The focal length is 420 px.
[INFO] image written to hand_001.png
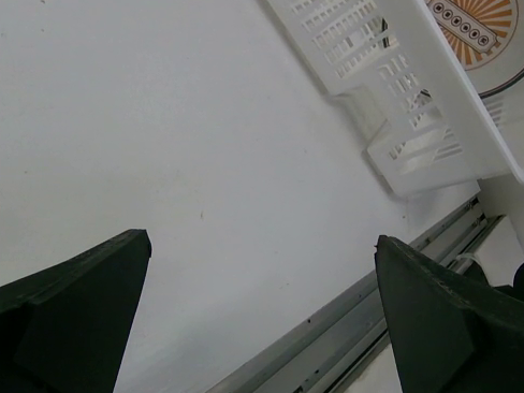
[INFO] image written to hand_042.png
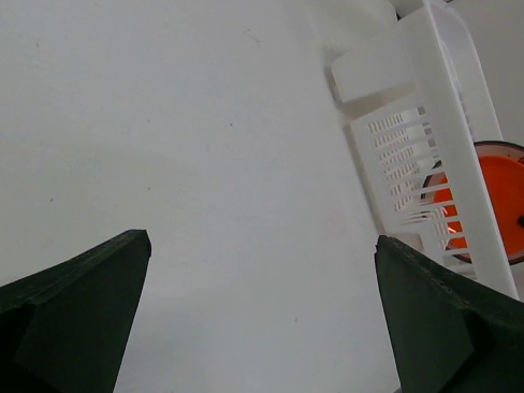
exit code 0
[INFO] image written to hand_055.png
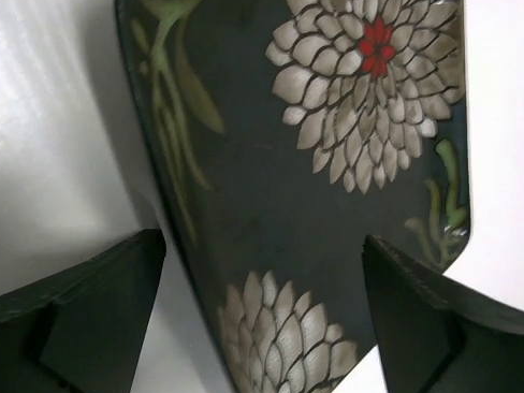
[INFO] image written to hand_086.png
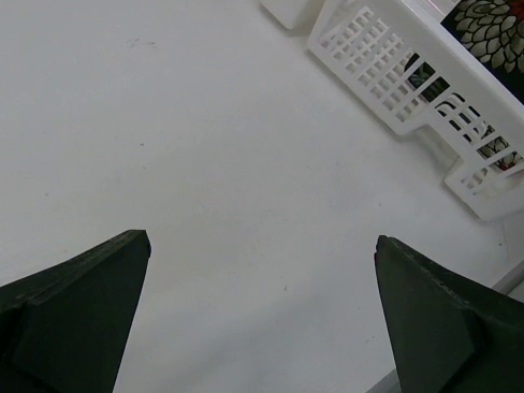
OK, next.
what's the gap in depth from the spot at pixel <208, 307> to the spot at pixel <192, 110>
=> I'd say 6.7 cm.
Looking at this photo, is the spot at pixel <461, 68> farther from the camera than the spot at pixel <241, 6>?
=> no
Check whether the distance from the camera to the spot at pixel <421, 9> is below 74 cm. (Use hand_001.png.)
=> yes
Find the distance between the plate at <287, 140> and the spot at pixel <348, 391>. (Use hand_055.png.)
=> It's about 16.9 cm.
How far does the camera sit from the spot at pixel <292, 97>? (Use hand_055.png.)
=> About 17.2 cm.
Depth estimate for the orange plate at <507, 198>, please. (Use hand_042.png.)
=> 59.3 cm from the camera.
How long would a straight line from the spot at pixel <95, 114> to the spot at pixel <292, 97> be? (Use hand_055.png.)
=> About 7.7 cm.
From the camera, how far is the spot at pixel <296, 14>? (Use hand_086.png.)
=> Looks like 45.3 cm.
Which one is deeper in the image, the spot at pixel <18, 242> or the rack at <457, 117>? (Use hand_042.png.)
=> The rack at <457, 117> lies farther out.
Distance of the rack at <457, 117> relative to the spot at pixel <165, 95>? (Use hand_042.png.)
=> Best guess: 30.4 cm.
